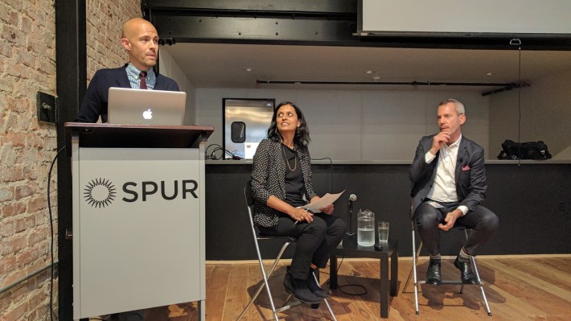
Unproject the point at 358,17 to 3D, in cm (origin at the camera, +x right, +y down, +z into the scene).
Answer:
(71, -139, 341)

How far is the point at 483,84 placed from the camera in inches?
238

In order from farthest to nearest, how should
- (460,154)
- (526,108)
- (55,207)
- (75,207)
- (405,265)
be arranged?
(526,108), (405,265), (460,154), (55,207), (75,207)

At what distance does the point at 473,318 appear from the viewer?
89.4 inches

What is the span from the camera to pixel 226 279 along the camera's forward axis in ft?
9.88

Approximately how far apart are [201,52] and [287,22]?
114 cm

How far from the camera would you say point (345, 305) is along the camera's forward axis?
247 centimetres

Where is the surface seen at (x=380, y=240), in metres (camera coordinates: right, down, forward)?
(0.72, 0.61, 2.67)

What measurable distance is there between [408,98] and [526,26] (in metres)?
3.09

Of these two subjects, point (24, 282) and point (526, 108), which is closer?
point (24, 282)

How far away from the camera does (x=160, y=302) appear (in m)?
1.40

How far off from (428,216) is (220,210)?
1.92 meters

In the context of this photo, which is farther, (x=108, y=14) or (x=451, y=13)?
(x=451, y=13)

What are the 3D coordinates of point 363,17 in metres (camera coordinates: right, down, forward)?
(0.75, -1.39, 3.41)

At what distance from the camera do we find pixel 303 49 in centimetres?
397

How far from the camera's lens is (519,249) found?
3.69 meters

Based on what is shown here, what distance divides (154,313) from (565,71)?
6137 millimetres

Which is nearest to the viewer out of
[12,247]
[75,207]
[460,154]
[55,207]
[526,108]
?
[75,207]

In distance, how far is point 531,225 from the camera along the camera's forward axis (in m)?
3.69

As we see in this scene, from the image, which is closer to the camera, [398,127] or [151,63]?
[151,63]

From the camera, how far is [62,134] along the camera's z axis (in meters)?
1.97

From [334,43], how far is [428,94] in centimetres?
372

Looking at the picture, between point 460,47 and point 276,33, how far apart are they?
6.47 ft
